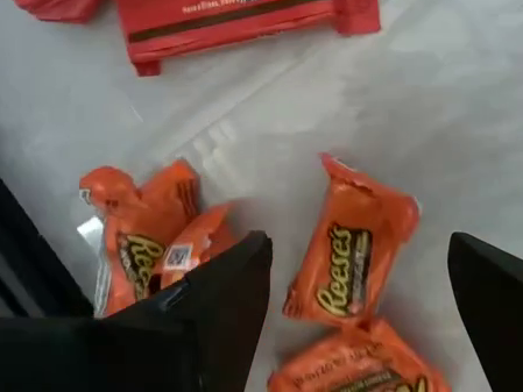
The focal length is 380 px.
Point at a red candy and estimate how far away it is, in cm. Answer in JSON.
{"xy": [231, 1], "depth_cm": 11.6}
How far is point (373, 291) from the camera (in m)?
0.12
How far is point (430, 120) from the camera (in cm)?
12.3
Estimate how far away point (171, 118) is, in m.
0.14
